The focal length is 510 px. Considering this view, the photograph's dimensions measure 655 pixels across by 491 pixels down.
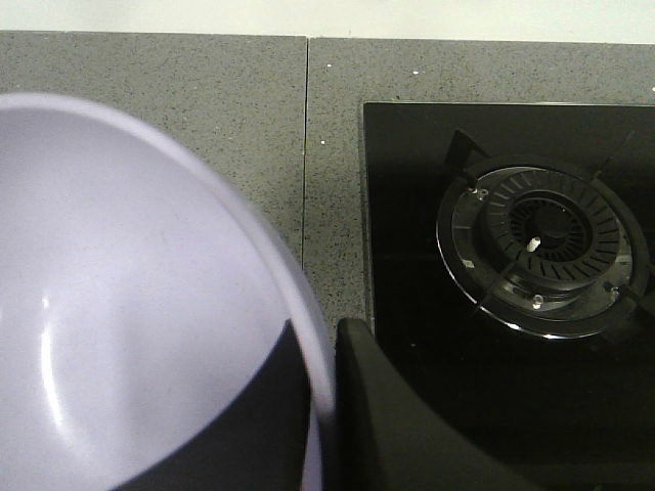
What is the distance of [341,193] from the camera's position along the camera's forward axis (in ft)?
1.570

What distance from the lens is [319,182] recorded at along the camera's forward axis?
485 mm

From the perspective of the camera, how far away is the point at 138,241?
153mm

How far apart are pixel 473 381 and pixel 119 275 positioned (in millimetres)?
305

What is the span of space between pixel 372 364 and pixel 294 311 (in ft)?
0.059

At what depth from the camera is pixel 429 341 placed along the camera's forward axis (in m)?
0.401

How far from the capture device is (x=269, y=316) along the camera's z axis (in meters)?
0.136

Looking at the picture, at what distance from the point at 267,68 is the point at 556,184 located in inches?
12.85

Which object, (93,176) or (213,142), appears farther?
(213,142)

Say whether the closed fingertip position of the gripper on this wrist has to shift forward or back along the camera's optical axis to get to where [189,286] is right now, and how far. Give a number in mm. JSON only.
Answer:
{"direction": "forward", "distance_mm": 29}

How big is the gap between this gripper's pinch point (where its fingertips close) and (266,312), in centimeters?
2.4

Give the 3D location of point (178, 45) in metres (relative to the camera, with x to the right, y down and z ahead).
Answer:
(-0.171, -0.212, 0.584)

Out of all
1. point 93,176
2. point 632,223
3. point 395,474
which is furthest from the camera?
point 632,223

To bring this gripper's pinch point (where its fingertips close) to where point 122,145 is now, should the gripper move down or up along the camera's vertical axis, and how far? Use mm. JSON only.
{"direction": "up", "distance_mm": 53}

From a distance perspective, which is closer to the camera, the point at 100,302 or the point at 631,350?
the point at 100,302

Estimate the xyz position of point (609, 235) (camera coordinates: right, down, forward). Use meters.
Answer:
(0.233, 0.005, 0.421)

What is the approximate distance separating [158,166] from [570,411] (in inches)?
14.20

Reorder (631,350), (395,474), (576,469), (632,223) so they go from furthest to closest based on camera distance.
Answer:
(632,223), (631,350), (576,469), (395,474)

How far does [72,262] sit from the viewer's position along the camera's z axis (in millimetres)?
159

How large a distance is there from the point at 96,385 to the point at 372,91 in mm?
459

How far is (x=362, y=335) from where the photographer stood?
105mm

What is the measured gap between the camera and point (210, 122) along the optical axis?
523 mm

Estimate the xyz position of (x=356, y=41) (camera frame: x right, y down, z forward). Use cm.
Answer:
(3.4, -22.2, 59.5)

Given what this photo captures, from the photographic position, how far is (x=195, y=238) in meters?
0.146

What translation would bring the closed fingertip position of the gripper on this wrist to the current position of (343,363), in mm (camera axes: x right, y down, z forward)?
(3, -5, -25)
